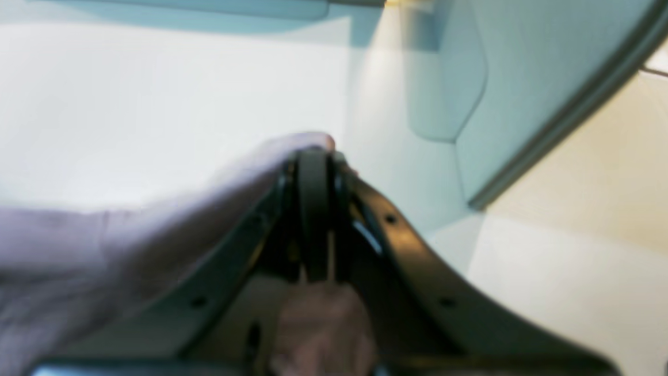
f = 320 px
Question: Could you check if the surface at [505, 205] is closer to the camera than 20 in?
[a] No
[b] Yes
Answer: [b] Yes

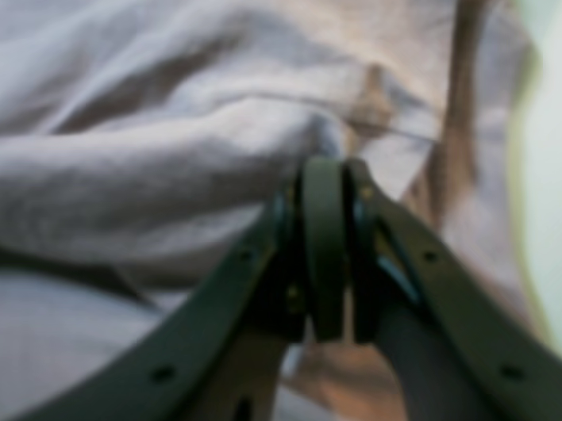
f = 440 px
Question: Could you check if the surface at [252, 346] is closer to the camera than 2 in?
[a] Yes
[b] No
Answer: [b] No

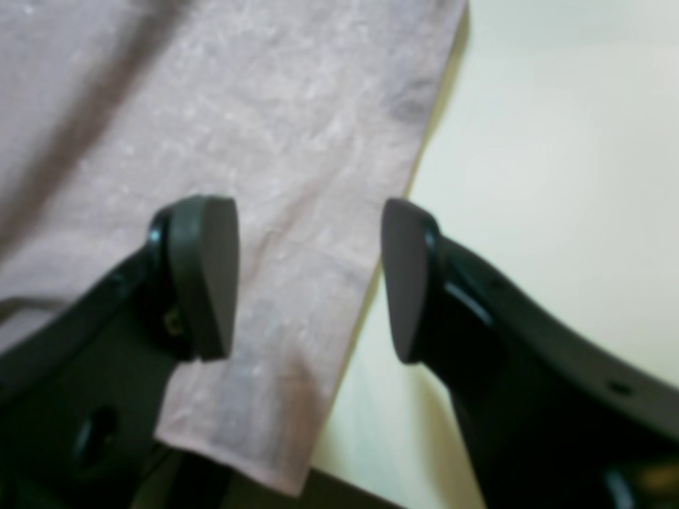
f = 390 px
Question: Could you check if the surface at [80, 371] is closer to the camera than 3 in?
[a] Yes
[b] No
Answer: [a] Yes

